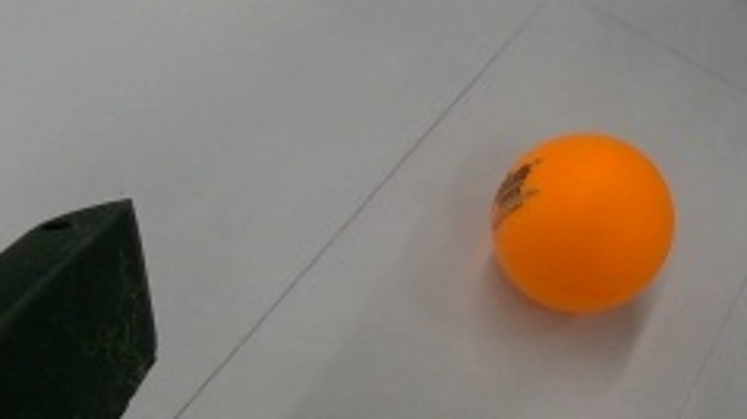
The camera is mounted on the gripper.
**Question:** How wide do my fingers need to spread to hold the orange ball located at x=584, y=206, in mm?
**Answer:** Around 38 millimeters across.

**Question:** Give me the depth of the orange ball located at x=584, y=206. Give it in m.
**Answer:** 0.138 meters or so.

